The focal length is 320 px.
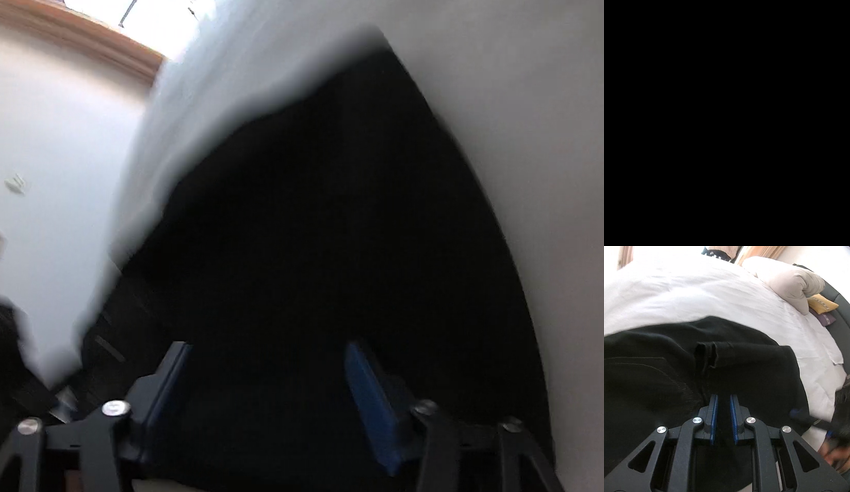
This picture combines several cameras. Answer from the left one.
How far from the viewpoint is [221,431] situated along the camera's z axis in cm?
15.6

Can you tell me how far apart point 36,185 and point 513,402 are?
5.710ft

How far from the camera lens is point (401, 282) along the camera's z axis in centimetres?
12.6

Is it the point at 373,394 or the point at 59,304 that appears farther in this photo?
the point at 59,304

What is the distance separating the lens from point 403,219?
13.2 centimetres

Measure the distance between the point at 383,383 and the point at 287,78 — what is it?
0.253 m

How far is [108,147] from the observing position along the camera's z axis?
5.178ft

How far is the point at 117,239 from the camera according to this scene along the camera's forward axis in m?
0.444

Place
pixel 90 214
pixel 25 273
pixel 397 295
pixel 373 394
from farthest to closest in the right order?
pixel 90 214, pixel 25 273, pixel 397 295, pixel 373 394

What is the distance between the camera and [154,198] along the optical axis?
1.200ft

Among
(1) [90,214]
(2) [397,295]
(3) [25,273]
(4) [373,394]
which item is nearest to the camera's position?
(4) [373,394]

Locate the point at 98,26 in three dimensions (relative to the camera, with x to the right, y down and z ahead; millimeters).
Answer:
(-1287, -1498, 1432)

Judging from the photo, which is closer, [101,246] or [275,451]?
[275,451]

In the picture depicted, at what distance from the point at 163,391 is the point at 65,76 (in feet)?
7.841

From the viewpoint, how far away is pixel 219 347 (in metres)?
0.174

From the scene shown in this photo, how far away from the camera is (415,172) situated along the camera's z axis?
0.438 ft

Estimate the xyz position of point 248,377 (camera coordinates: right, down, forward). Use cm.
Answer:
(-2.8, 7.1, 16.1)

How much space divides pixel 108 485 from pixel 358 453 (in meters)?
0.103

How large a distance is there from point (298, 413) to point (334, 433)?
22 millimetres

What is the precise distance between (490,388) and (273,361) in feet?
0.341

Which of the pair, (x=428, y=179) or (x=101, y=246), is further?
(x=101, y=246)

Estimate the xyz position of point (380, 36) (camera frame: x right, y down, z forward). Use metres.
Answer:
(0.060, -0.151, 0.192)

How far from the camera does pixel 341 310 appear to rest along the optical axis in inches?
5.49
